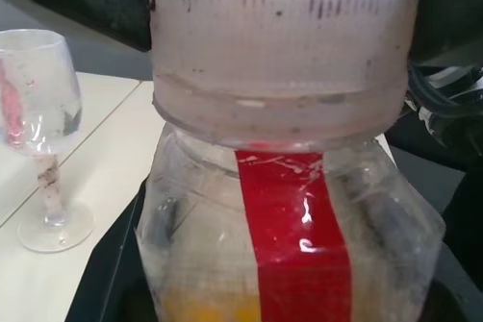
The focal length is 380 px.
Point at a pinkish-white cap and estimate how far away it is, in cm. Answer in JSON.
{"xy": [275, 60], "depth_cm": 5.4}
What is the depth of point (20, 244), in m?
0.322
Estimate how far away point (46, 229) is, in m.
0.336
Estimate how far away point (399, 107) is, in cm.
6.6
